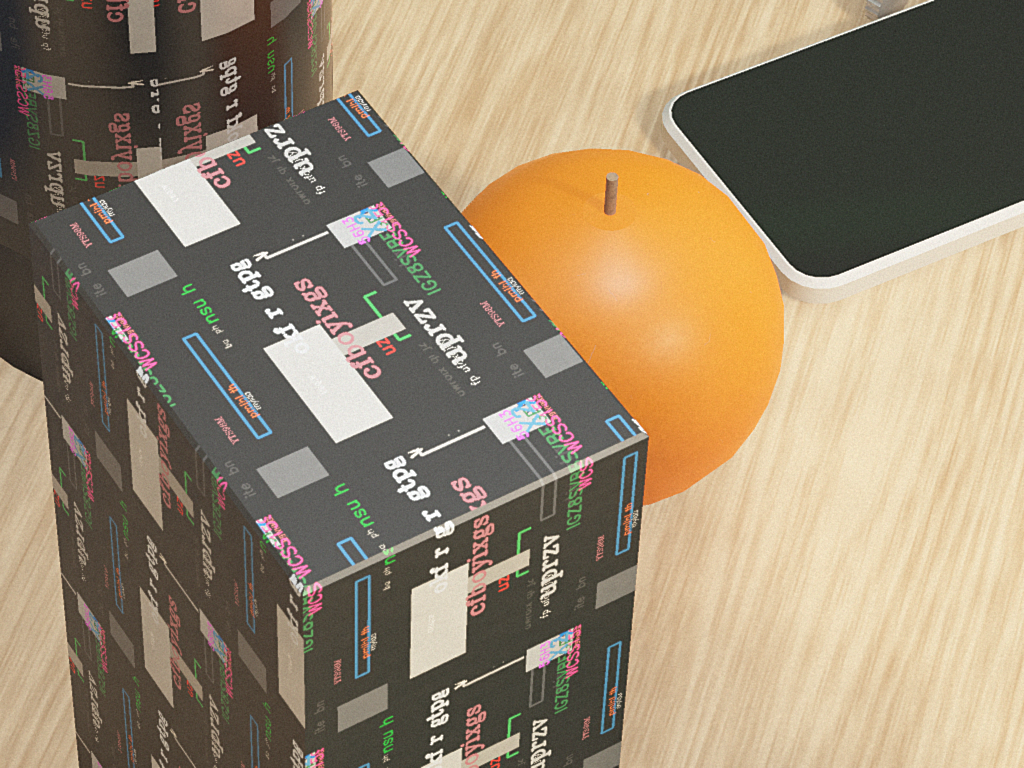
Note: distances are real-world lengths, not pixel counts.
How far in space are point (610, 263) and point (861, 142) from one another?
0.439ft

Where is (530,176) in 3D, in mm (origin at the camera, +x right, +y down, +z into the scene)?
(4, -44, 796)

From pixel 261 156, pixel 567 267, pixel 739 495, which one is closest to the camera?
pixel 261 156

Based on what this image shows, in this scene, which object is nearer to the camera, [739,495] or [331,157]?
[331,157]

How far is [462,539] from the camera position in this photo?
0.610 metres

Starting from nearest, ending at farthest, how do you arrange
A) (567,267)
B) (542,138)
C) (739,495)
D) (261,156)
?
(261,156) < (567,267) < (739,495) < (542,138)

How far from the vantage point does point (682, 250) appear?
30.70 inches

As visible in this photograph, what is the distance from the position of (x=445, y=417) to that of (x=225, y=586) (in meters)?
0.047

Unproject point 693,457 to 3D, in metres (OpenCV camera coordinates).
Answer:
(0.038, 0.015, 0.790)

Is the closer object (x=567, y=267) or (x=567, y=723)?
(x=567, y=723)

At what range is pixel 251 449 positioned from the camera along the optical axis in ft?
2.014

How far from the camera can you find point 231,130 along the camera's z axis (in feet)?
2.583

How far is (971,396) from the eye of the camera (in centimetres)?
84.9

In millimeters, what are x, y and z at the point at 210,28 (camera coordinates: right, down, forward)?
(-61, -72, 763)

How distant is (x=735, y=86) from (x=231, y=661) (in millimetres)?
301

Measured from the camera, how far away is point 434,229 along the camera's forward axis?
2.126 feet

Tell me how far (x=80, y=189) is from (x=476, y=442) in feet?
0.658

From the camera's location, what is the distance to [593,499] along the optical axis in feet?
2.044

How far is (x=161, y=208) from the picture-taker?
0.649 meters

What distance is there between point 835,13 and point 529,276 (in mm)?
185

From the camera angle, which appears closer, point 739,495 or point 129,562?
point 129,562

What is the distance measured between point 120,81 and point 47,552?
109 millimetres

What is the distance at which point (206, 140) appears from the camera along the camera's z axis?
786mm
